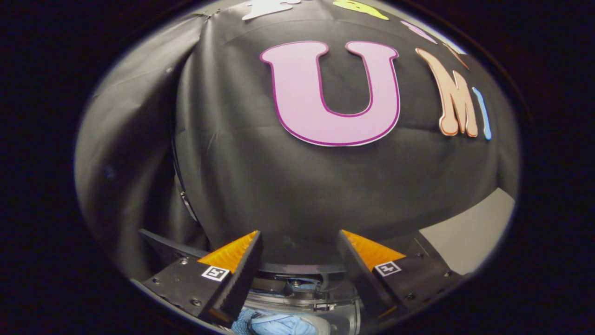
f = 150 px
What's the distance to pixel (201, 105) from the camera position, in centimetres? Reply in plain English. -> I'd say 25 cm.
Given 43 cm, is pixel (363, 133) nearer the camera than that? True or false? -> true
For this image, is the camera closer to pixel (212, 257) or not, when compared with pixel (376, 156)? True or false? -> true
how far away is pixel (212, 257) from pixel (363, 133)
I need it in centimetres. Reply in plain English. -> It comes to 32 cm.
